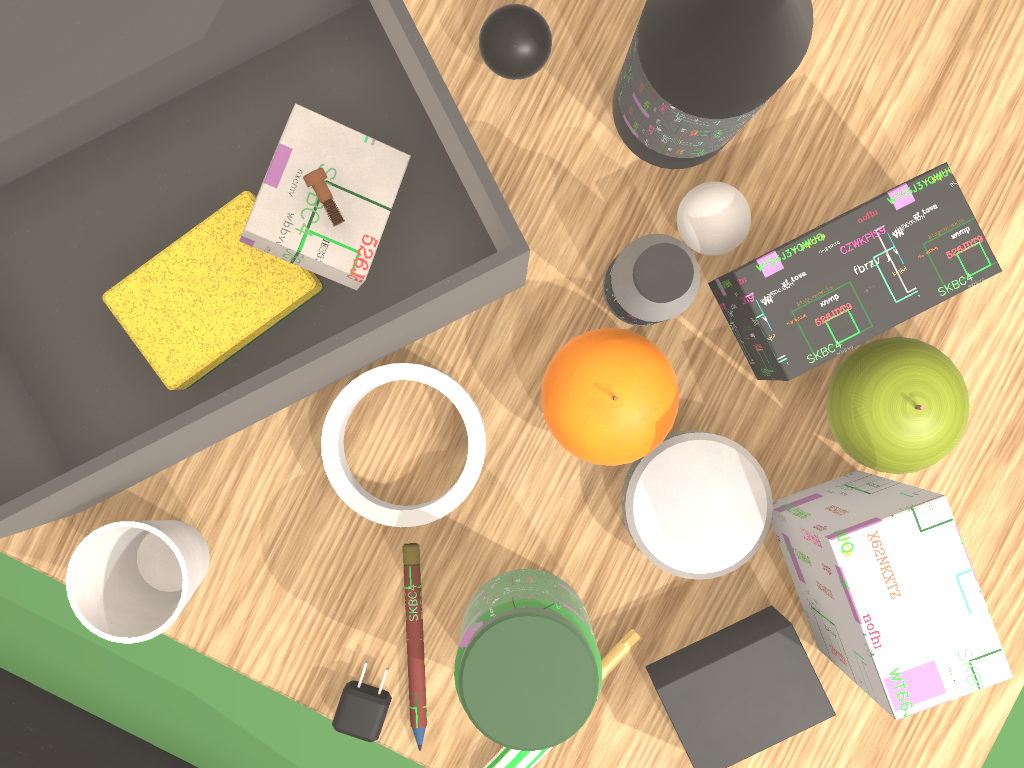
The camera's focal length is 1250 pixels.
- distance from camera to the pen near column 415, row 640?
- About 0.744m from the camera.
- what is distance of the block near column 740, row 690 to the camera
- Looks like 0.699m.
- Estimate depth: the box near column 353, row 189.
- That's 0.711m.
